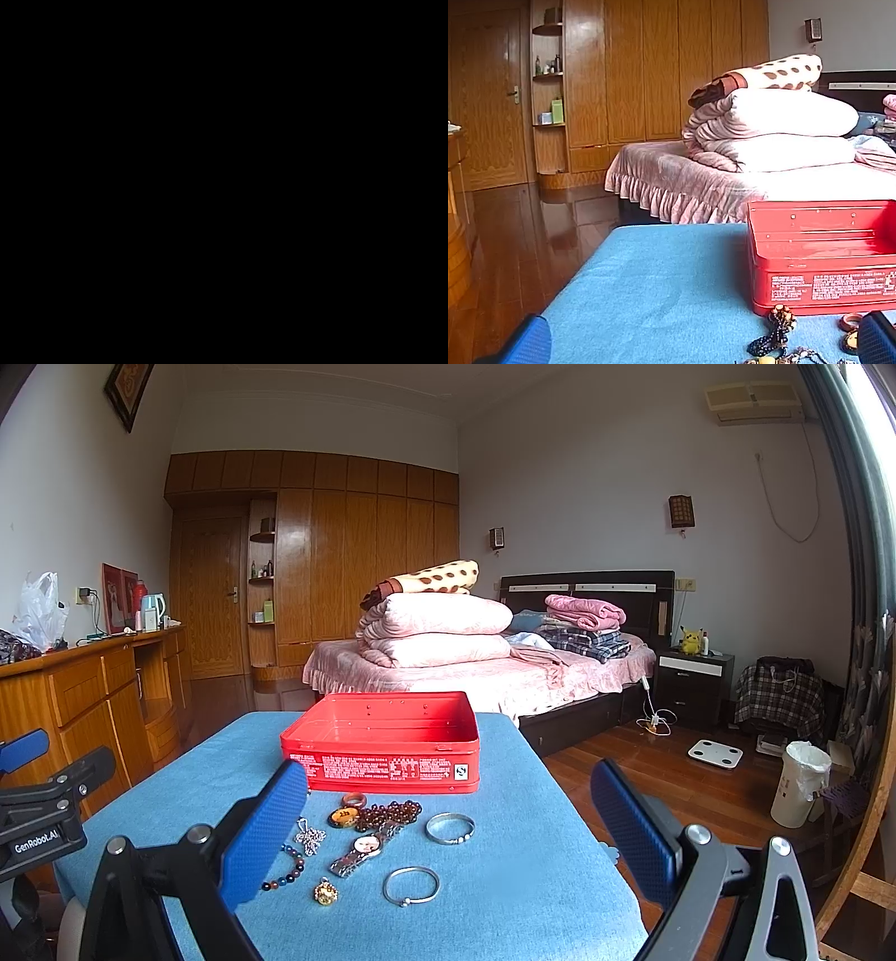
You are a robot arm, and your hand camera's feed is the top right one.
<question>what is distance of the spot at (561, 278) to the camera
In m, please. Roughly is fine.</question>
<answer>1.70 metres</answer>
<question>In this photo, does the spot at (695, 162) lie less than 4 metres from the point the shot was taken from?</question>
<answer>yep</answer>
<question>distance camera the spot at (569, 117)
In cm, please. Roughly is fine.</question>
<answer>344 centimetres</answer>
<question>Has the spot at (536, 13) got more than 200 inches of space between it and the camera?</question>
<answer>nope</answer>
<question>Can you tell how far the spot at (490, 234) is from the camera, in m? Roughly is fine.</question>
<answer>2.34 metres</answer>
